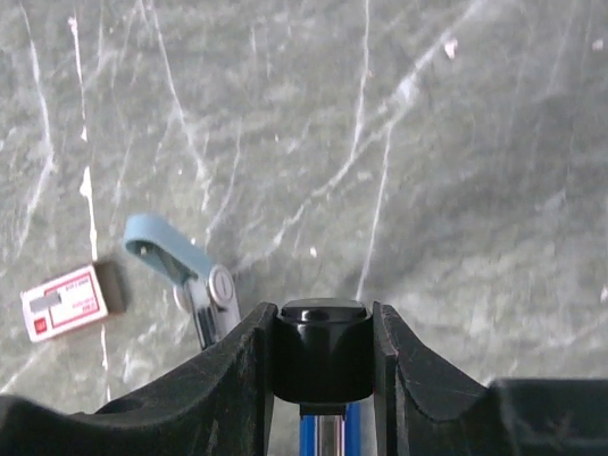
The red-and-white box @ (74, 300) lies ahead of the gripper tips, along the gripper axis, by 4.2 inches.
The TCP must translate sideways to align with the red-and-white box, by 7.0 inches left.
